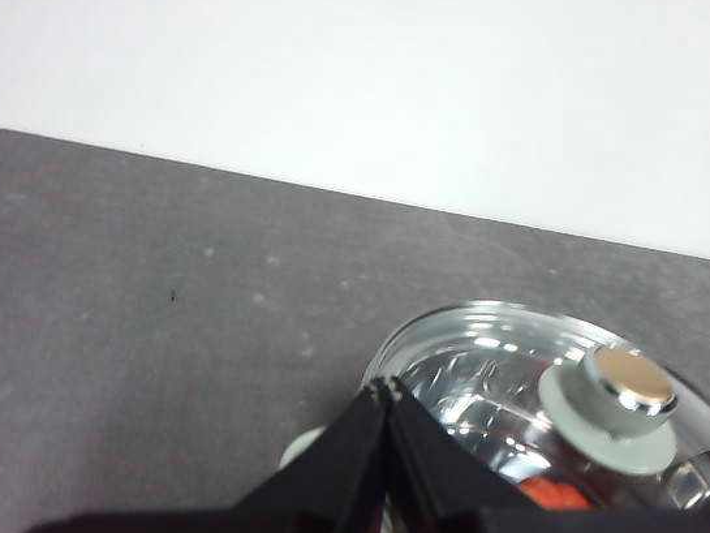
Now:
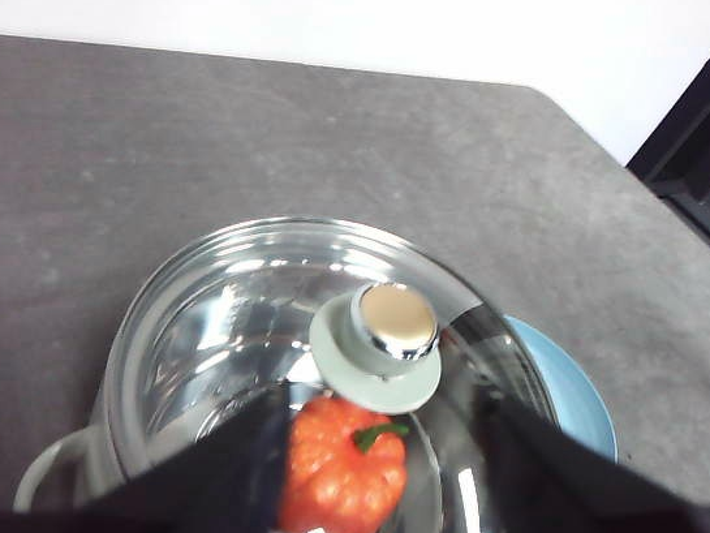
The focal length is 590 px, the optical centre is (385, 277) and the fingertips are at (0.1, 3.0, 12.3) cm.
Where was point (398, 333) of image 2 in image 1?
[632, 387]
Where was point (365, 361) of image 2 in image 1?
[596, 412]
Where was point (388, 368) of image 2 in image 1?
[620, 421]
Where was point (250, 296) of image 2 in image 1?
[476, 381]
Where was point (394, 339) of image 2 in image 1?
[627, 390]
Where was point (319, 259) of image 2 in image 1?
[545, 352]
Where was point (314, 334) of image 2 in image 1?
[544, 389]
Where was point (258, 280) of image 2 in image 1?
[488, 363]
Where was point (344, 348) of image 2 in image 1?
[574, 402]
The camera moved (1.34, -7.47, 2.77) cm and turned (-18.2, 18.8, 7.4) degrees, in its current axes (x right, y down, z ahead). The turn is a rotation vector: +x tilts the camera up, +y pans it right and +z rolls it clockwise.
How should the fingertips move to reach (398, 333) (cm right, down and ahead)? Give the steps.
Match in image 1: (632, 387)
Lens distortion: small
Corrected for the turn = (632, 387) rotated by (18.2, -18.8, -7.4) degrees = (424, 177)
Disparity in y = 177 - 333 = -156 px
Pixels from centre = 177 - 277 = -100 px
Depth = (focal length × move down - pixels from centre × move ahead) / disparity = (590 × (-7.47) - (-100) × 2.77) / (-156) = (-4407.3 - (-277)) / (-156) = -4130.3 / (-156) = 26.5 cm
Right of the camera = (x - centre x) × depth / focal length = (398 - 385) × 26.5 / 590 = 0.6 cm
Down from the camera = (y - centre y) × depth / focal length = (333 - 277) × 26.5 / 590 = 2.5 cm
Offset = (right, down, depth) - fingertips = (0.6, 2.5, 26.5) - (0.1, 3.0, 12.3) = (0.5, -0.5, 14.2) cm
Would closing now pinch that exact spot? no
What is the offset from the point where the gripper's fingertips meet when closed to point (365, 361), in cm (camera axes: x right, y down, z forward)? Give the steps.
Match in image 1: (596, 412)
Lens distortion: small
Corrected for the turn = (596, 412) rotated by (18.2, -18.8, -7.4) degrees = (394, 205)
Disparity in y = 205 - 361 = -156 px
Pixels from centre = 205 - 277 = -72 px
Depth = (focal length × move down - pixels from centre × move ahead) / disparity = (590 × (-7.47) - (-72) × 2.77) / (-156) = (-4407.3 - (-199.44)) / (-156) = -4207.86 / (-156) = 27.0 cm
Right of the camera = (x - centre x) × depth / focal length = (365 - 385) × 27.0 / 590 = -0.9 cm
Down from the camera = (y - centre y) × depth / focal length = (361 - 277) × 27.0 / 590 = 3.8 cm
Offset = (right, down, depth) - fingertips = (-0.9, 3.8, 27.0) - (0.1, 3.0, 12.3) = (-1.0, 0.8, 14.7) cm
Would closing now pinch that exact spot? no
